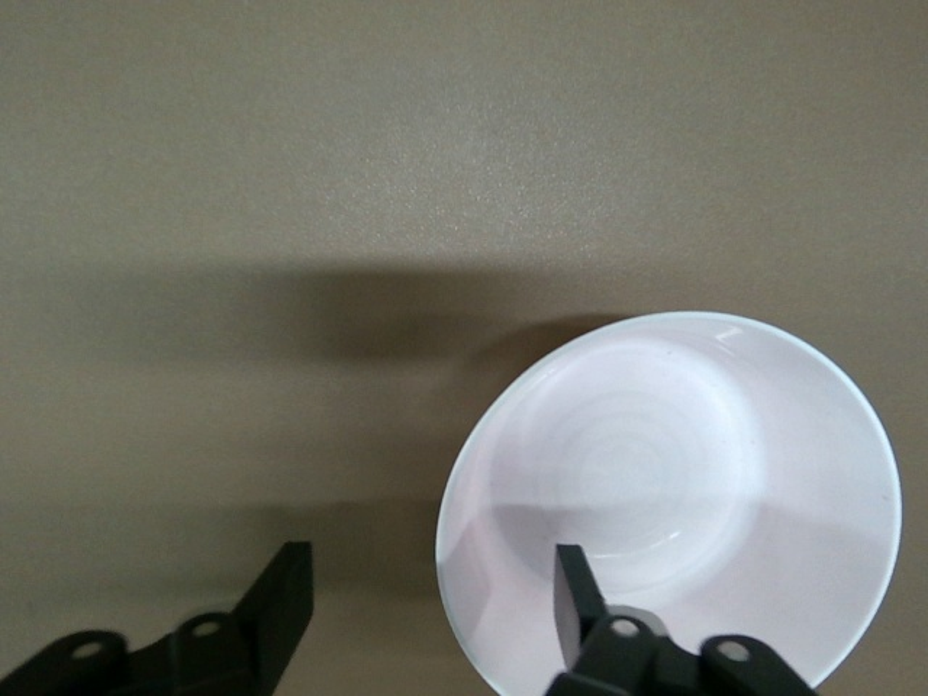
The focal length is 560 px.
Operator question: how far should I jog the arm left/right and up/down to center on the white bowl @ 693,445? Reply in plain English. Approximately 8.3 cm to the right and 3.1 cm up.
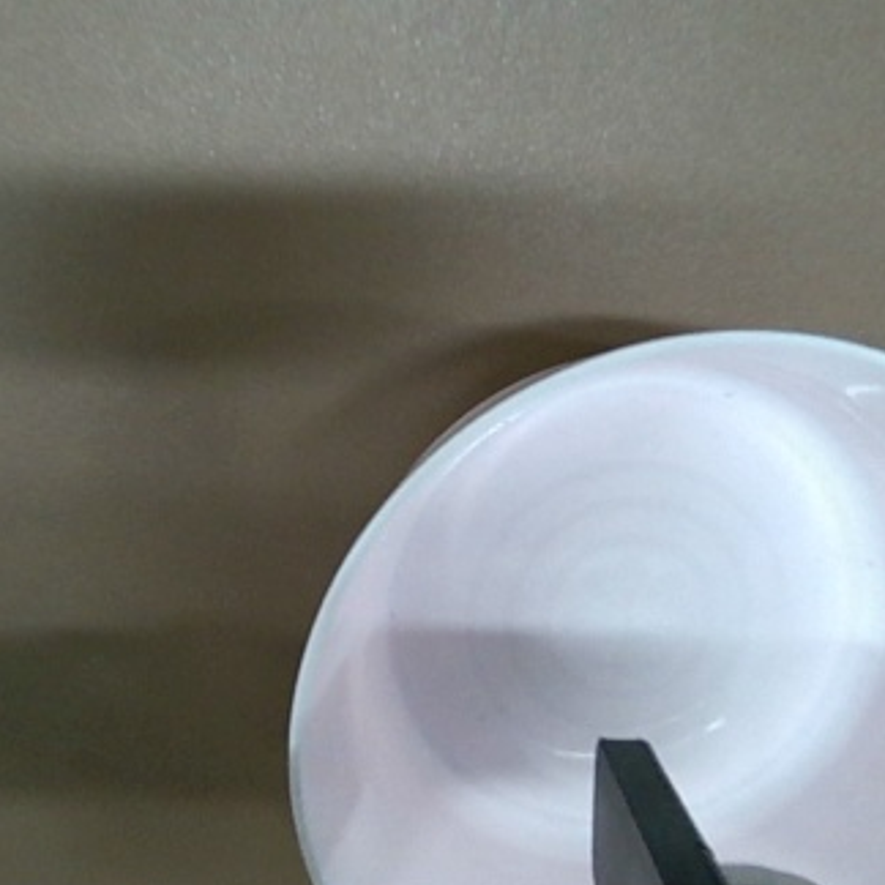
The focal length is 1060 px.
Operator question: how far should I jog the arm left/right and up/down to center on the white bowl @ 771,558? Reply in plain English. Approximately 8.4 cm to the right and 2.5 cm up.
